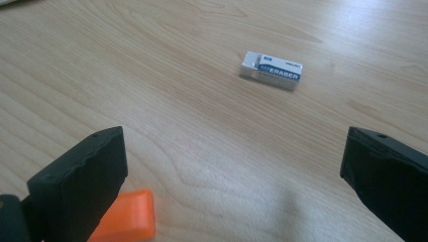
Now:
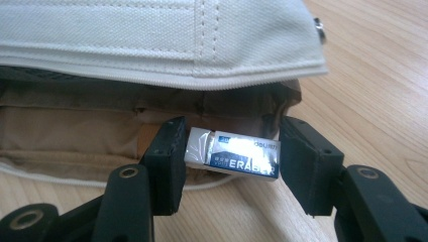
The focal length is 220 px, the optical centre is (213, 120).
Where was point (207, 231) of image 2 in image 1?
[15, 27]
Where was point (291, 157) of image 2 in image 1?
on the gripper
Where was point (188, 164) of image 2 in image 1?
on the gripper
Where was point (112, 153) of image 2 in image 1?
out of view
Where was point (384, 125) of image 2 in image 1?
out of view
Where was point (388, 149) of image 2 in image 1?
out of view
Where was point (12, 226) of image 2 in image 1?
on the gripper
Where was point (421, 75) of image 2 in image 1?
out of view
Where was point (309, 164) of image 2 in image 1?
on the gripper
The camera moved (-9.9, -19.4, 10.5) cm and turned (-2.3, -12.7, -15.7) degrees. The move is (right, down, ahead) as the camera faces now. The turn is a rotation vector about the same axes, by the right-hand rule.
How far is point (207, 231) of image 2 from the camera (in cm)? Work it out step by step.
In image 1: (15, 27)
Lens distortion: small
Corrected for the turn = (15, 27) rotated by (2.3, 12.7, 15.7) degrees = (114, -8)
Parallax in y = -8 - 231 = -239 px
Pixels from centre = -8 - 120 = -128 px
Depth = (focal length * move down - pixels from centre * move ahead) / parallax = (220 * (-19.4) - (-128) * 10.5) / (-239) = (-4268 - (-1344)) / (-239) = -2924 / (-239) = 12.2 cm
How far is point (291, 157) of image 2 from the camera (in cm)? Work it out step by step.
In image 1: it moves with the camera, so can't triangulate
Depth by eye ~ 8.4 cm
